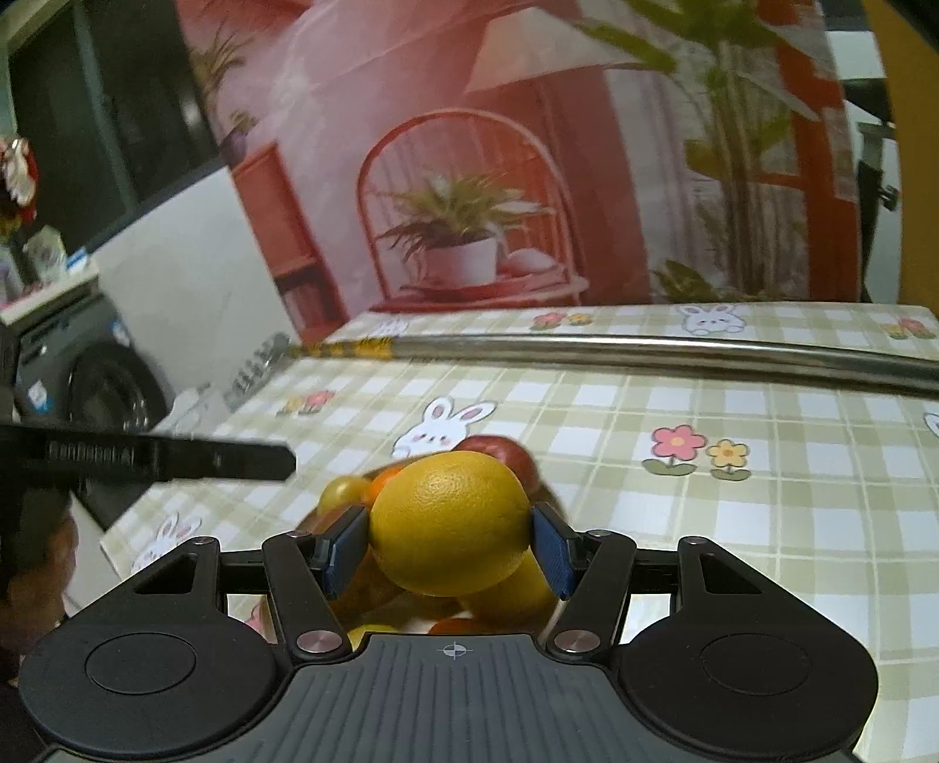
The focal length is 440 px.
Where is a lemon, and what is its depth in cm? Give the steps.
Position in the image: (448, 528)
Edges: (370, 524), (529, 524)
Size in pixels = 529 − 370 = 159 px
True size ≈ 4.5 cm
Depth = focal length × true size / size in pixels = 440 × 4.5 / 159 = 12.5 cm
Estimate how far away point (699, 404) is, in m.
0.31
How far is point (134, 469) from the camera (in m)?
0.13
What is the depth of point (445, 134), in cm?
63.9
